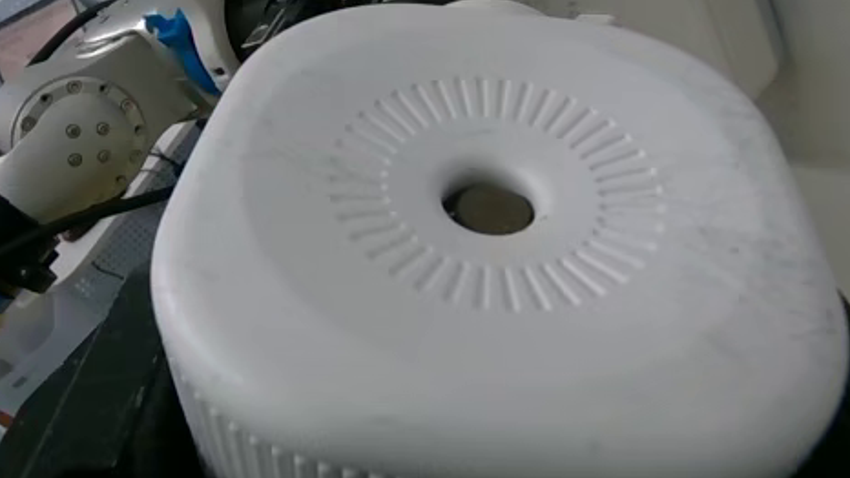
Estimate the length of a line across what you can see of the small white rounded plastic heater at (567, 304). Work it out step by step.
Physical size: about 5.8 cm
Endpoints: (155, 304), (838, 304)
Size in pixels = 838 - 155 = 683 px
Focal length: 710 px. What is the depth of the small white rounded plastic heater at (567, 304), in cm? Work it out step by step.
Depth = focal length * physical size / size in pixels = 710 * 5.8 / 683 = 6.0 cm
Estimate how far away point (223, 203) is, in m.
0.062
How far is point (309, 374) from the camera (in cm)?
5.3
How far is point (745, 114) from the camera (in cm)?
7.2
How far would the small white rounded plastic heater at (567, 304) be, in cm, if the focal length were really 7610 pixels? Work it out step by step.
Depth = focal length * physical size / size in pixels = 7610 * 5.8 / 683 = 64.6 cm
